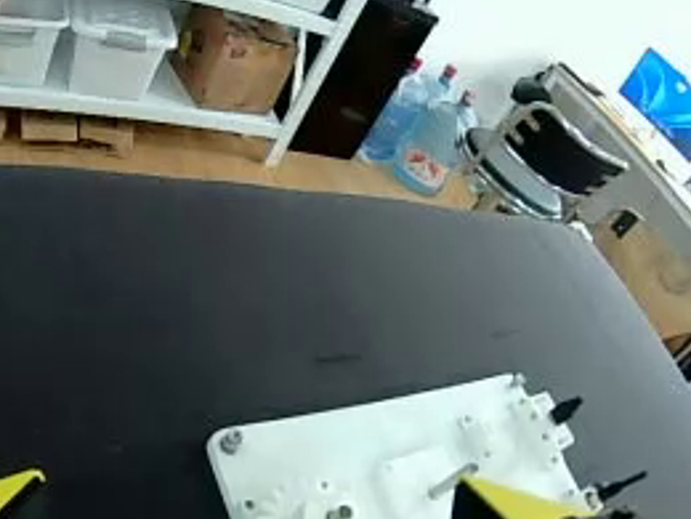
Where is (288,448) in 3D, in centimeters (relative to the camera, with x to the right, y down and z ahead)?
(-3.1, 10.9, 31.0)

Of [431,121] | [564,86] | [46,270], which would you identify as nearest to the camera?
[46,270]

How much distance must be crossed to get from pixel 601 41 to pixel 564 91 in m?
0.433

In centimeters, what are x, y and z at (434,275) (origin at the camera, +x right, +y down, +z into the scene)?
(8.8, 1.5, 54.5)

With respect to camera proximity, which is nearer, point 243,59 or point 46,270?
point 46,270

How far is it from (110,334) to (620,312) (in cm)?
73.4

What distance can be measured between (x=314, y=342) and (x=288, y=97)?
59.38 inches

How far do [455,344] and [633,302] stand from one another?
53.3cm

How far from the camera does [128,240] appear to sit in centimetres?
36.2

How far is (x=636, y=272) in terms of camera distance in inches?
62.73

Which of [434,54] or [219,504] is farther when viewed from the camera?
[434,54]

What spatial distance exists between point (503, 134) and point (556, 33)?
1.624 meters

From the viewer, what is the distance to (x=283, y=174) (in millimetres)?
1807

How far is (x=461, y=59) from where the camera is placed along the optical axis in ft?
8.269

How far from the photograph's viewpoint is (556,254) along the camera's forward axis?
0.777 m

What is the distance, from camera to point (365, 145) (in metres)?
2.096

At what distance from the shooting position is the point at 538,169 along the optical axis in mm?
1330

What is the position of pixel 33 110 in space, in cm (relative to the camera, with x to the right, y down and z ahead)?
(-85.3, -42.8, 134.6)

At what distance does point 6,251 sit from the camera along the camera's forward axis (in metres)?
0.297

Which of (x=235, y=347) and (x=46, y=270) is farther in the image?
(x=235, y=347)

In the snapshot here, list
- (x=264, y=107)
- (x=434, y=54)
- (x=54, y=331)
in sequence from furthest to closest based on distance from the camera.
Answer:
(x=434, y=54) > (x=264, y=107) > (x=54, y=331)

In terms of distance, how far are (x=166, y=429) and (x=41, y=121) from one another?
1.385 metres

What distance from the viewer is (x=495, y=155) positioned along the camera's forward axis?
1.374 meters
